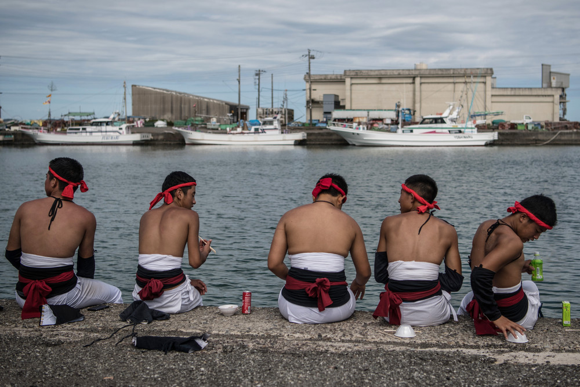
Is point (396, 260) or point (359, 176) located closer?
point (396, 260)

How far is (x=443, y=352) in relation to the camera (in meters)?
3.97

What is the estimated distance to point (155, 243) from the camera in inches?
188

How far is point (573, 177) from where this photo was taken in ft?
92.8

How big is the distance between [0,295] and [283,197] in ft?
44.5

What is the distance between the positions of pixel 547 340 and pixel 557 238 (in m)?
9.86

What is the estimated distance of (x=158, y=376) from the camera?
3.65 metres

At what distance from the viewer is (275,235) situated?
15.0ft

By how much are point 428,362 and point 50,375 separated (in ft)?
7.94

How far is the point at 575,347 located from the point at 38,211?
4.19 metres

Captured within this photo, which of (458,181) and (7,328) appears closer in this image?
(7,328)

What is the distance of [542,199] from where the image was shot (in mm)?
4141

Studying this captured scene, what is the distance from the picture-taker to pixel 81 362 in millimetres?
3852

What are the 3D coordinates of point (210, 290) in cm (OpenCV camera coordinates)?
(-125, 153, 915)

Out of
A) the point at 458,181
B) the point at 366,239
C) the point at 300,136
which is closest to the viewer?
the point at 366,239

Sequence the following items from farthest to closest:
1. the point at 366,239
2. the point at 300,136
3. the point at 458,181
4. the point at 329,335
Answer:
the point at 300,136 > the point at 458,181 > the point at 366,239 > the point at 329,335

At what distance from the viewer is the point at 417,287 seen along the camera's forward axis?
4.44 meters

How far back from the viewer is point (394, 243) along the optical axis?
176 inches

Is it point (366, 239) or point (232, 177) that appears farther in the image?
point (232, 177)

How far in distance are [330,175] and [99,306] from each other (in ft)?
7.58

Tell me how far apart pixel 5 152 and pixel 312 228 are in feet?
184

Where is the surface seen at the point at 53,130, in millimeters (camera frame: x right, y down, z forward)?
(-28355, -7515, 69750)

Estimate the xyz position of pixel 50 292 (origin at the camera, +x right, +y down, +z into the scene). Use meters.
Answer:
(-1.95, 0.80, 4.72)
